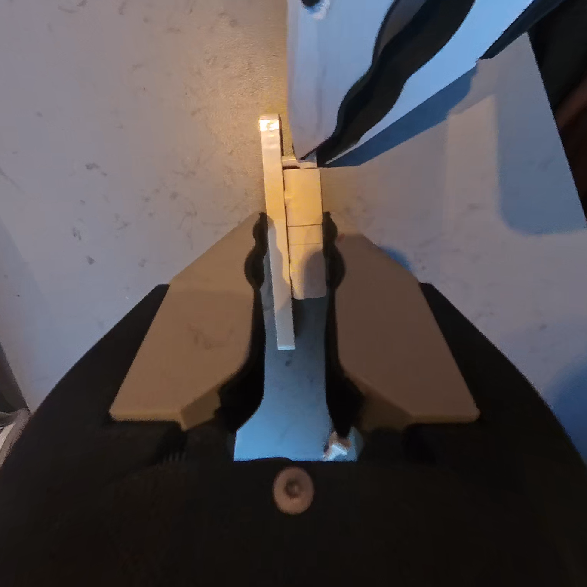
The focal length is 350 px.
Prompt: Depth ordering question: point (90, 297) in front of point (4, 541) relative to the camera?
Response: no

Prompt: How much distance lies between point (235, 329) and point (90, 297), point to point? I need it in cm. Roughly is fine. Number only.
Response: 12

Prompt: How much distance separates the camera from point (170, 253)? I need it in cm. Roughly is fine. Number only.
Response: 16

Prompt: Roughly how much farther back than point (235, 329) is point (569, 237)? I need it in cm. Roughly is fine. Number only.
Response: 7

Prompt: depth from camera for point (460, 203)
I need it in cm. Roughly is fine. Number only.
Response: 15

